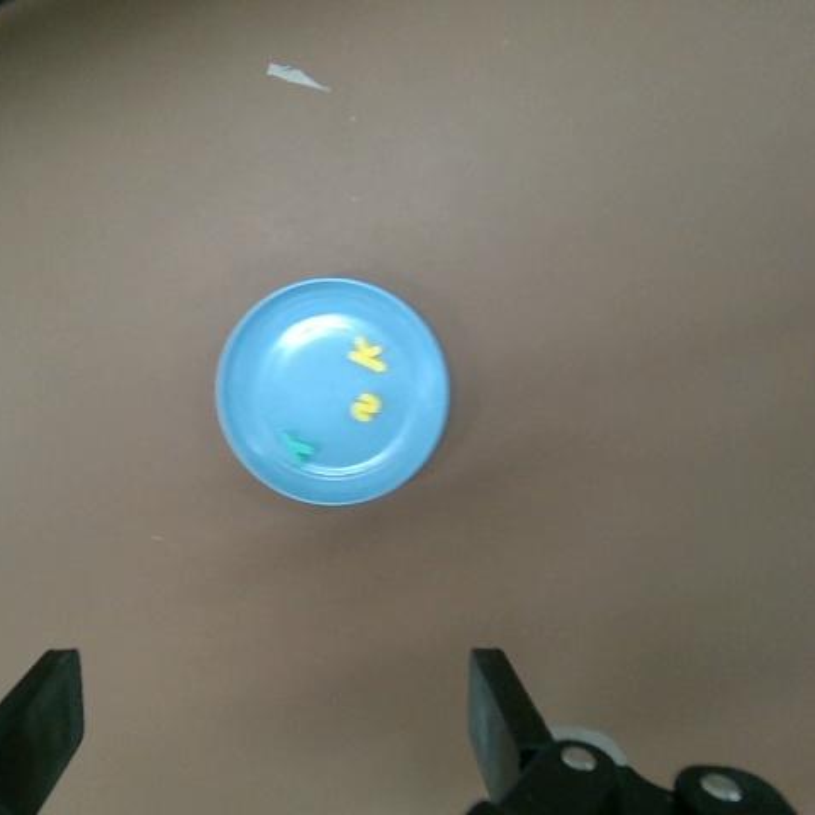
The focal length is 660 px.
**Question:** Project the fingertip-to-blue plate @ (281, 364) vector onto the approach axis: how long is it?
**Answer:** Approximately 0.428 metres.

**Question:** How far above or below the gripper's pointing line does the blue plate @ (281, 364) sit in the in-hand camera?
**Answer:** Up: 0.070 metres.

